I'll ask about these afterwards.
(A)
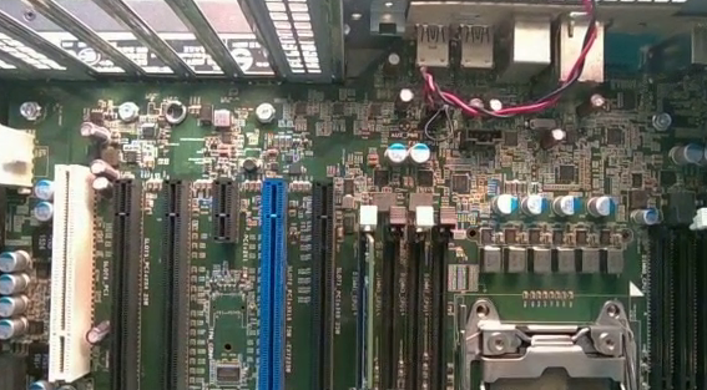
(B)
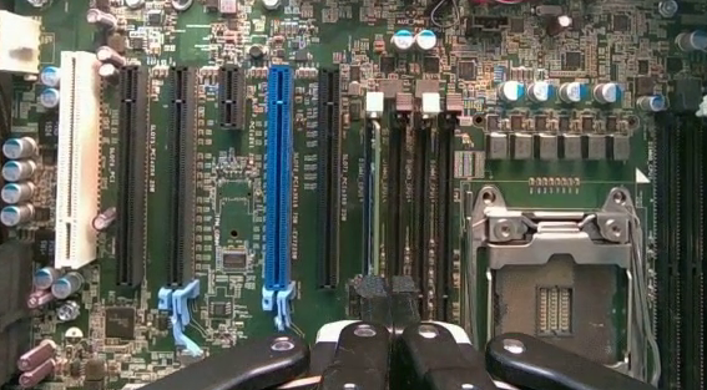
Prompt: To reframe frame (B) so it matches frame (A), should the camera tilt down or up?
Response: up

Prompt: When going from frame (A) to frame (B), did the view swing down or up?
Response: down

